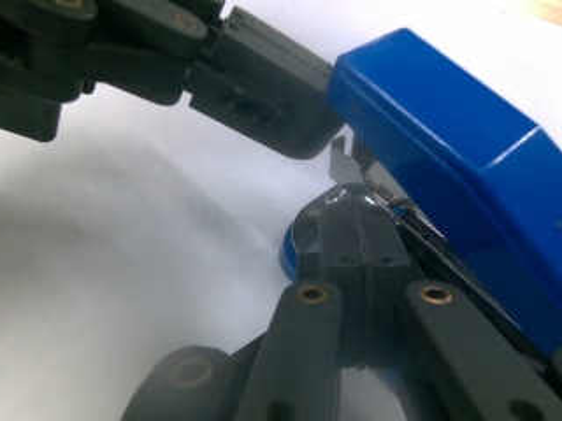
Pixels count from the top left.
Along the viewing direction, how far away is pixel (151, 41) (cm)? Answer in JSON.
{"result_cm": 8}

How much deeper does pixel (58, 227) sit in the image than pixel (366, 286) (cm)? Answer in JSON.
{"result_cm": 9}

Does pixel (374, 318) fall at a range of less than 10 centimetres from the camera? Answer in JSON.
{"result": true}

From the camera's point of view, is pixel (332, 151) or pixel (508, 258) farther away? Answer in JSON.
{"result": "pixel (332, 151)"}

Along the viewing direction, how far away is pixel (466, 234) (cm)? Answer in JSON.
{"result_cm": 7}

